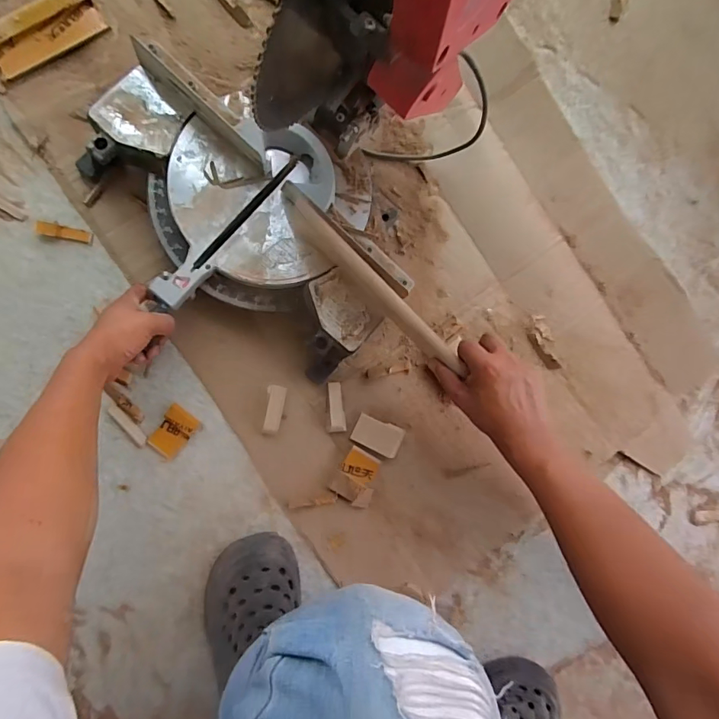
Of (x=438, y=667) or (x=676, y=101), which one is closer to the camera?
(x=438, y=667)

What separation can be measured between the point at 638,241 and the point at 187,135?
0.688 metres

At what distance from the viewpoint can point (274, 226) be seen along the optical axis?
0.567 m

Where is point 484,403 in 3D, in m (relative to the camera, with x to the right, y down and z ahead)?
(0.137, 0.048, 0.509)

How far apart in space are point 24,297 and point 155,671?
526mm

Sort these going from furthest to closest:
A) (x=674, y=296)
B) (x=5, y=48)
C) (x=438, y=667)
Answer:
(x=674, y=296) > (x=5, y=48) > (x=438, y=667)

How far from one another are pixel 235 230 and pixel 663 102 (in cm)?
75.9

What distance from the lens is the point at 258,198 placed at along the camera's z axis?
56.1 centimetres

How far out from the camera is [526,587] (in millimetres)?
718

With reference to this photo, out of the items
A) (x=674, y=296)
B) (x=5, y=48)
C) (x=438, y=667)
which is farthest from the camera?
(x=674, y=296)

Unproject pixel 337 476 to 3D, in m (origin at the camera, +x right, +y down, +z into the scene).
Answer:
(-0.033, 0.166, 0.642)

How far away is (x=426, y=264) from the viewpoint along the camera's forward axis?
27.03 inches

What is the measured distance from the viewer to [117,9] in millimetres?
588

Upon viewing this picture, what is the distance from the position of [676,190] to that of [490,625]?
0.759 meters

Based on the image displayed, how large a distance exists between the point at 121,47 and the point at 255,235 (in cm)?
33.3

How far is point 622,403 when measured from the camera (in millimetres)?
726

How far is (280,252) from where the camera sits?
1.866 ft

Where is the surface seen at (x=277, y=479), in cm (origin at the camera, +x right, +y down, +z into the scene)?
(-11.8, 16.9, 63.5)

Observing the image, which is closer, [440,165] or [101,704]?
[101,704]

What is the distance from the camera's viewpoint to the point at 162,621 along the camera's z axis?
591 mm

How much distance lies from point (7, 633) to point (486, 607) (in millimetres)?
610

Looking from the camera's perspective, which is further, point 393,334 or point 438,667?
point 393,334

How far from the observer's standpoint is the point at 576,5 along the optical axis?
2.453 ft
